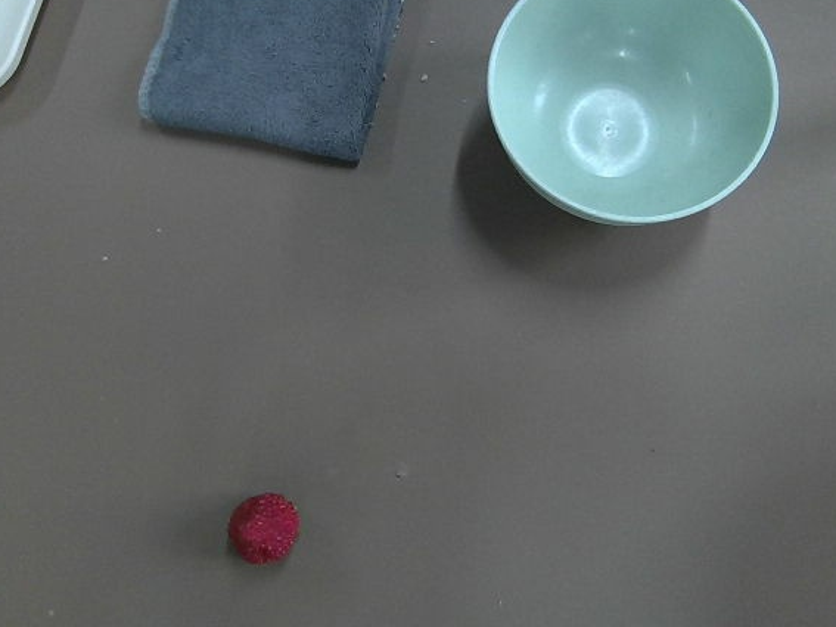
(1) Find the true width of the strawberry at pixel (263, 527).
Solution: 3.3 centimeters
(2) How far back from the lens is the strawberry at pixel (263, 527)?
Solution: 30.8 centimeters
